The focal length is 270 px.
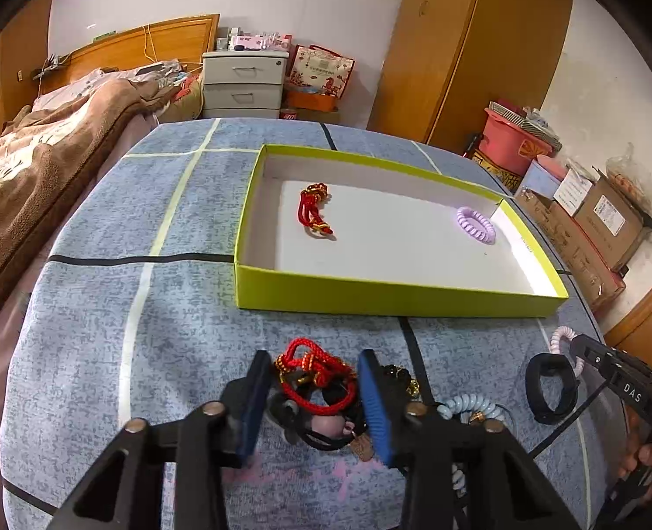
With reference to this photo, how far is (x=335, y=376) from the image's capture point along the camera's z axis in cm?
10.7

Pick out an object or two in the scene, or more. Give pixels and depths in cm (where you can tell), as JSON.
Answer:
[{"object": "purple spiral tie", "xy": [477, 223]}, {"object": "bed", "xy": [34, 171]}, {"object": "lime-green tray", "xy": [396, 300], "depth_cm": 13.9}, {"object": "red cord bracelet", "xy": [317, 376]}]

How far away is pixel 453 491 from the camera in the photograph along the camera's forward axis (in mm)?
40

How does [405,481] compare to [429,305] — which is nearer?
[405,481]

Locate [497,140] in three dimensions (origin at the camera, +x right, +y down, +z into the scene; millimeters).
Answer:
(706, -524, 853)

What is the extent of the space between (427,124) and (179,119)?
1020mm

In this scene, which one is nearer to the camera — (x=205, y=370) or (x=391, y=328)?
(x=205, y=370)

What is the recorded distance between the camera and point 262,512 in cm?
7.2

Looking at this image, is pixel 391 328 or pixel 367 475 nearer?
pixel 367 475

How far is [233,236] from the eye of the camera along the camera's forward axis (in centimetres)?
17.5

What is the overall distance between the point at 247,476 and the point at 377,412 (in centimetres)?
6.4

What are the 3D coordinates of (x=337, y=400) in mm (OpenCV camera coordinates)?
(5, 58, 105)

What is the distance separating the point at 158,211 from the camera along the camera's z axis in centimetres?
17.7

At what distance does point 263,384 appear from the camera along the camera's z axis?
9.0cm

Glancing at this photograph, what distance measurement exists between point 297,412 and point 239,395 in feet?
0.11

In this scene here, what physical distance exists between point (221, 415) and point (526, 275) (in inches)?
11.60

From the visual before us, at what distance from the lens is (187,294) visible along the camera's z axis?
0.14 metres

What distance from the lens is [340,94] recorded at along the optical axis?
1.39 metres
